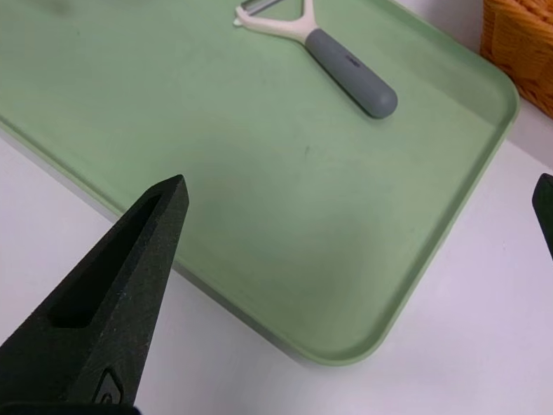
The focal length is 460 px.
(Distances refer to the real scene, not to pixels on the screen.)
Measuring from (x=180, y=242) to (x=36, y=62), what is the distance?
0.544ft

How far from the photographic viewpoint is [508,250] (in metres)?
0.296

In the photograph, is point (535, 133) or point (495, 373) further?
point (535, 133)

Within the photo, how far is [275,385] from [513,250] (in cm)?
18.2

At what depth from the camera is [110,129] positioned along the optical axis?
0.308 meters

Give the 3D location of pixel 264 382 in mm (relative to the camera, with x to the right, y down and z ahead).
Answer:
(-6, 97, 254)

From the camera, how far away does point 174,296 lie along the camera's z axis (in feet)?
0.886

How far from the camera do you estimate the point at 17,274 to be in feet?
0.884

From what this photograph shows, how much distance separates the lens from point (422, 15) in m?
0.376

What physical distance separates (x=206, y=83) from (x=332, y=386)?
0.717 ft

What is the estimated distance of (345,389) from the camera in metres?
0.255

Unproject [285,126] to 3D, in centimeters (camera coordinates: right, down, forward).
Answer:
(0.7, -5.6, 31.9)

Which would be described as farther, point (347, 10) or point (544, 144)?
point (347, 10)

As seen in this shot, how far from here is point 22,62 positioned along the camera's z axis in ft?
1.062

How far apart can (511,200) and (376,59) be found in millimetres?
148

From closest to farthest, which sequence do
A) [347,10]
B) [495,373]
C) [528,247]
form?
[495,373] → [528,247] → [347,10]

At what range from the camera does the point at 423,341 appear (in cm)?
26.8

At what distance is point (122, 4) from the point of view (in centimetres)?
35.0

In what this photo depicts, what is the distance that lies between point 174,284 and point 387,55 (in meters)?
0.236

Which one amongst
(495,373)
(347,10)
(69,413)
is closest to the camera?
(69,413)

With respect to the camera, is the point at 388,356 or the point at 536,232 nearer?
the point at 388,356

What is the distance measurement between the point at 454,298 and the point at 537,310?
58 millimetres

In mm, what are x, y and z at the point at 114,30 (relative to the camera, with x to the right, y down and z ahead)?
(-116, -128, 340)
